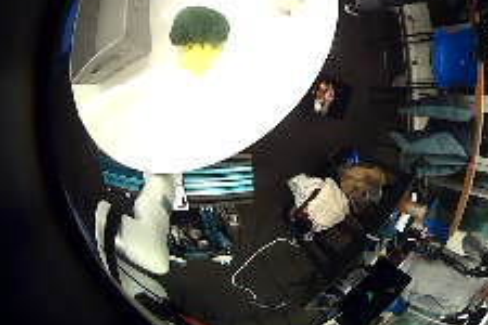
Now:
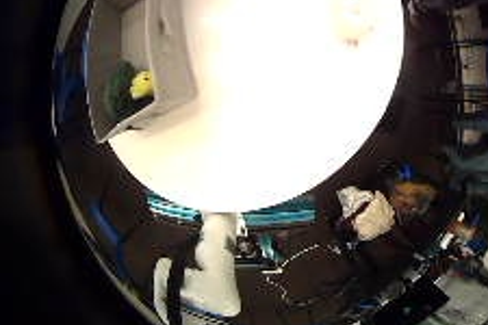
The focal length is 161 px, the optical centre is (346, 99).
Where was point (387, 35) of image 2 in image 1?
[320, 12]
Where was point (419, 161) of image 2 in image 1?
[370, 150]
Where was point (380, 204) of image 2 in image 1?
[332, 191]
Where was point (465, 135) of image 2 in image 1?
[415, 123]
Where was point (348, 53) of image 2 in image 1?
[282, 22]
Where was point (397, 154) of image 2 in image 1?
[347, 142]
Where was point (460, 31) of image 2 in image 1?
[410, 29]
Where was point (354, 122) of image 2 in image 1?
[285, 84]
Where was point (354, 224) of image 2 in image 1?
[307, 212]
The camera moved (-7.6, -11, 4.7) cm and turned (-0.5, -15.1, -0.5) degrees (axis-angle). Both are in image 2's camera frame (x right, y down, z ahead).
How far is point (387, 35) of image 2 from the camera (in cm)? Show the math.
In image 1: (320, 12)
Lens distortion: too large to triangulate
Depth ~ 47.2 cm
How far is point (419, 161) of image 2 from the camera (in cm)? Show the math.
In image 1: (370, 150)
Lens distortion: too large to triangulate
Depth ~ 165.8 cm
